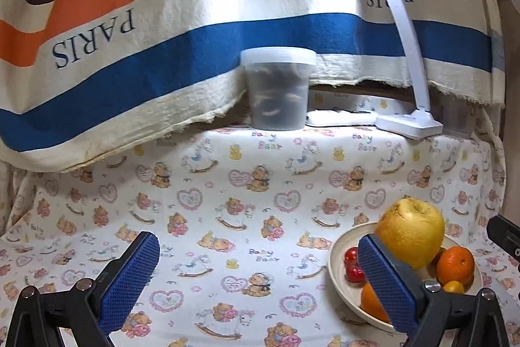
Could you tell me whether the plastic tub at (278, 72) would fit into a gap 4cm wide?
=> no
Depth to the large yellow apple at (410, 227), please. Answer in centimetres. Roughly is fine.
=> It's roughly 20cm from the lens.
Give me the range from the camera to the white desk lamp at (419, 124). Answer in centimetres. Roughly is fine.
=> Roughly 28cm.
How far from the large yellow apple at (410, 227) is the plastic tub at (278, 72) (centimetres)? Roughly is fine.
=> Straight line: 24cm.
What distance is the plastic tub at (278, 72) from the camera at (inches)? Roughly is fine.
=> 11in or so.
